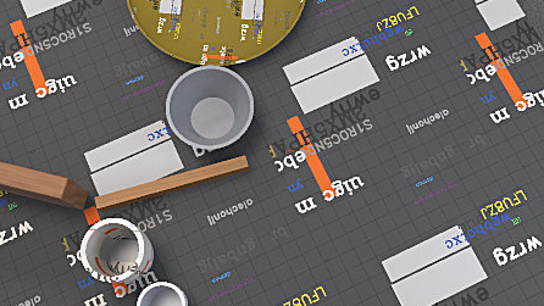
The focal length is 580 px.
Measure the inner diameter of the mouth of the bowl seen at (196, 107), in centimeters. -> 8 cm
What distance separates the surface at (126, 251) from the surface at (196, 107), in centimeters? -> 16 cm
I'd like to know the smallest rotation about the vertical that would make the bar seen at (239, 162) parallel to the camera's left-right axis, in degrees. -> 16°
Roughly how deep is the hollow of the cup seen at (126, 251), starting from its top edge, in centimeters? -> 7 cm
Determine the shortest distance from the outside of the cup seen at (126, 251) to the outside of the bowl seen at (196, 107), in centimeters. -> 9 cm
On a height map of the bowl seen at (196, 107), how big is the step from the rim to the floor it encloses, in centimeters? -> 3 cm
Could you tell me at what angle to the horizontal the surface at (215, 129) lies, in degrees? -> 1°
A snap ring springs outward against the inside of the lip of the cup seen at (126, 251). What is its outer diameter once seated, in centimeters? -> 4 cm
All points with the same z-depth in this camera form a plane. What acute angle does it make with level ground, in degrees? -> 14°
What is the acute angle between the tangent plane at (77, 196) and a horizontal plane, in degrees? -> 90°
